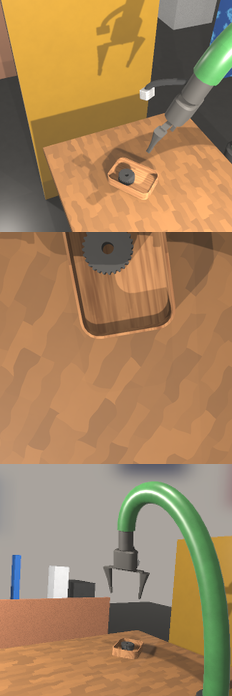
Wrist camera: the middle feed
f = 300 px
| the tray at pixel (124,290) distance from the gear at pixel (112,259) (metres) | 0.040 |
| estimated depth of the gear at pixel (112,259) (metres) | 0.294 |
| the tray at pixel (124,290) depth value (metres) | 0.322 |
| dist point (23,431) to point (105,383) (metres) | 0.120 |
